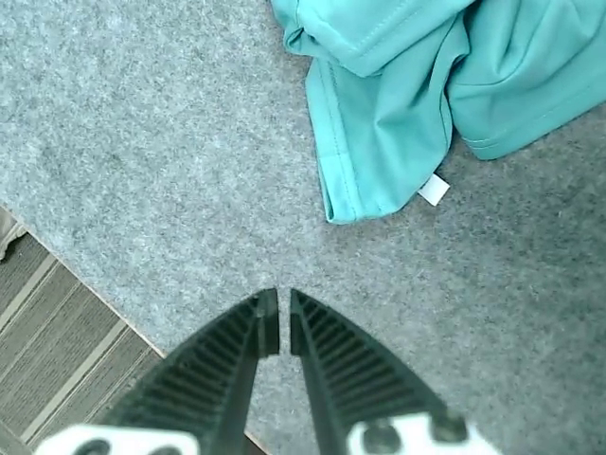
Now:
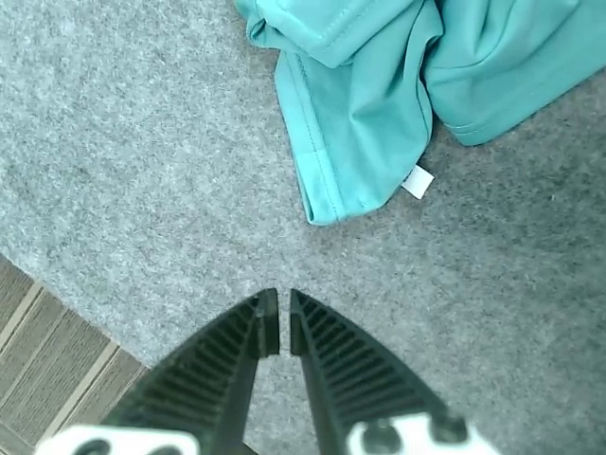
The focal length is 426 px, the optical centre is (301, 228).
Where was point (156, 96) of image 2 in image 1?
[192, 92]
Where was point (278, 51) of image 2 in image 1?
[311, 59]
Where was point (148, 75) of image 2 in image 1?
[186, 72]
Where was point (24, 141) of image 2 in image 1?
[61, 125]
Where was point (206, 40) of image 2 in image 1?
[244, 43]
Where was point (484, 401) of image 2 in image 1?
[482, 405]
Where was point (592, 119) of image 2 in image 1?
[600, 143]
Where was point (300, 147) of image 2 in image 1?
[325, 149]
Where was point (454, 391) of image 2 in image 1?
[454, 393]
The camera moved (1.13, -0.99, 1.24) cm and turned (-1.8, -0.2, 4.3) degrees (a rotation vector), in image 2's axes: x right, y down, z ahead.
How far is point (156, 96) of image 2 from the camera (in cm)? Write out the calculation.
In image 1: (192, 92)
Lens distortion: small
With the camera's turn undone = (192, 92) rotated by (1.8, 0.2, -4.3) degrees = (182, 86)
Parallax in x = 182 − 156 = 26 px
Pixels from centre = 182 − 301 = -119 px
Depth = (focal length × move right − pixels from centre × move ahead) ÷ parallax = (426 × 1.13 − (-119) × 1.24) ÷ 26 = (481.38 − (-147.56)) ÷ 26 = 628.94 ÷ 26 = 24.2 cm
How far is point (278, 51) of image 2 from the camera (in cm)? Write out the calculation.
In image 1: (311, 59)
Lens distortion: small
With the camera's turn undone = (311, 59) rotated by (1.8, 0.2, -4.3) degrees = (299, 43)
Parallax in x = 299 − 278 = 21 px
Pixels from centre = 299 − 301 = -2 px
Depth = (focal length × move right − pixels from centre × move ahead) ÷ parallax = (426 × 1.13 − (-2) × 1.24) ÷ 21 = (481.38 − (-2.48)) ÷ 21 = 483.86 ÷ 21 = 23.0 cm
